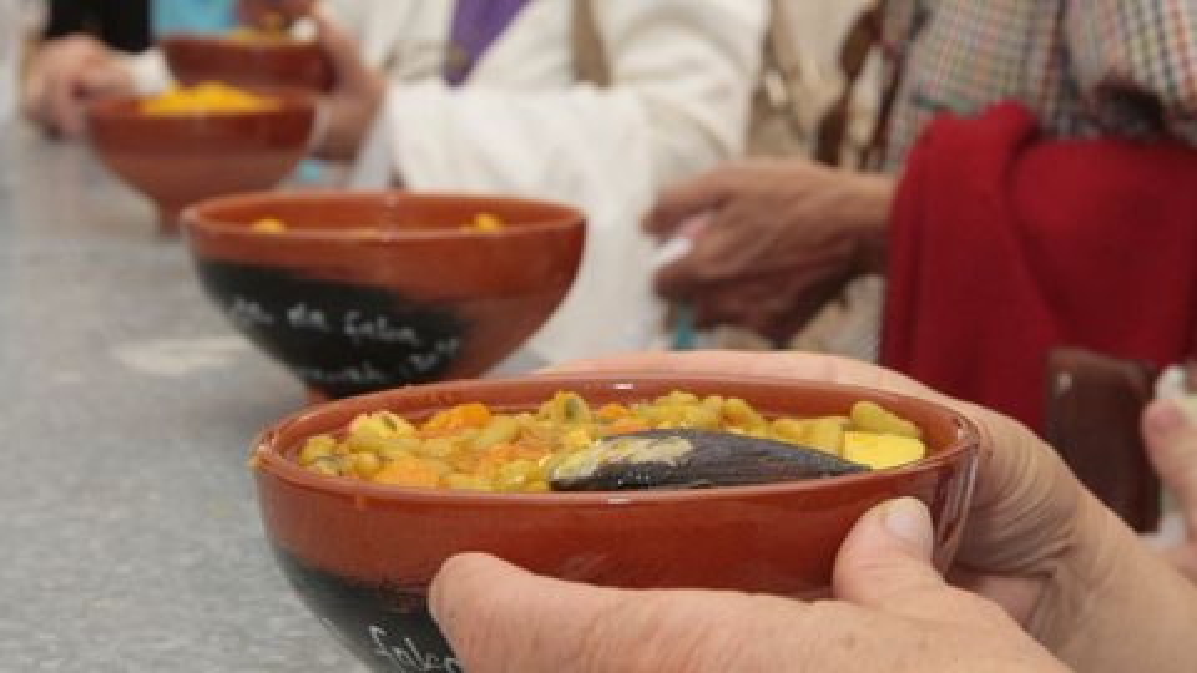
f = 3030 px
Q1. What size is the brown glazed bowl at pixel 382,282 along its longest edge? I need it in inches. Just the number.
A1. 5.4

